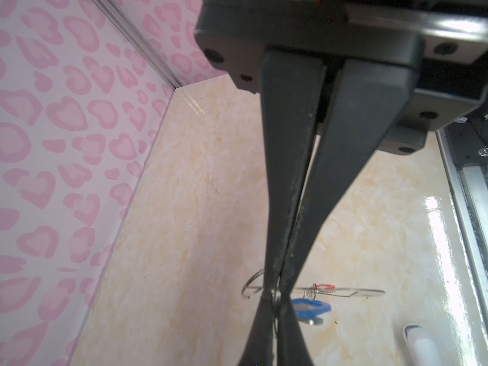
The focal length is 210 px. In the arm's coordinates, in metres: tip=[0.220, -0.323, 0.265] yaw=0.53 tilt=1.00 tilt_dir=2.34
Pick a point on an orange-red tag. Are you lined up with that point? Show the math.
Orange-red tag: at (325, 286)
Where the gripper would land, going straight down: (332, 300)
Offset right in the picture ≈ -0.009 m
Offset up in the picture ≈ 0.018 m
Picture right, in the arm's axes = (cos(yaw), sin(yaw)) = (cos(0.53), sin(0.53)) = (0.863, 0.506)
Picture up, in the arm's axes = (-sin(yaw), cos(yaw)) = (-0.506, 0.863)
Move = offset right * picture right + offset up * picture up = -0.009 * (0.863, 0.506) + 0.018 * (-0.506, 0.863) = (-0.017, 0.011) m
New position = tip + move = (0.220, -0.323) + (-0.017, 0.011) = (0.203, -0.312) m
Length of the move = sqrt((-0.017)^2 + 0.011^2) = 0.02025 m
Lined up (within 0.02 m)? 0.02025 >= 0.02, so no
